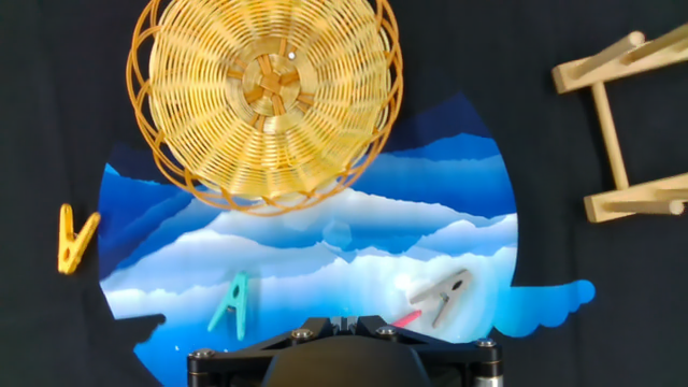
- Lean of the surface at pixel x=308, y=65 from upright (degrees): 89
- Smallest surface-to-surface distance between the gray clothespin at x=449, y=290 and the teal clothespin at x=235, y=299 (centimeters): 14.0
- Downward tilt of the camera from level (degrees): 88
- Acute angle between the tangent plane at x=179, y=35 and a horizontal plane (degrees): 30
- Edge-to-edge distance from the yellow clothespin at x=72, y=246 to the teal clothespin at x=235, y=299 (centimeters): 12.5
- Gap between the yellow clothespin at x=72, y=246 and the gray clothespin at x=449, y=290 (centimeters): 27.7
